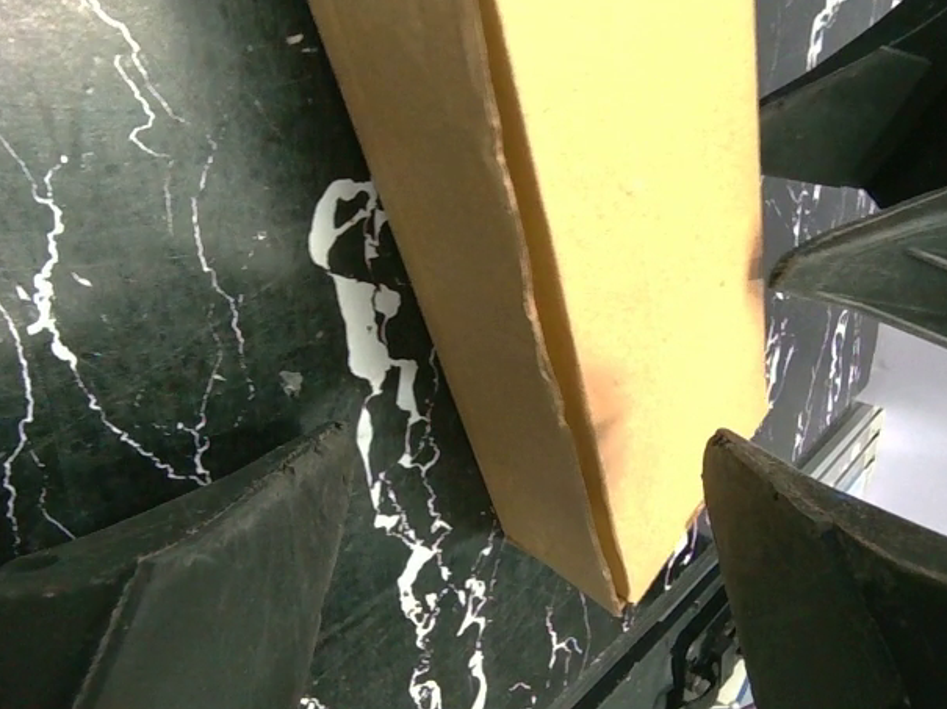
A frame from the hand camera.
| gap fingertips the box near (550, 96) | 3 inches |
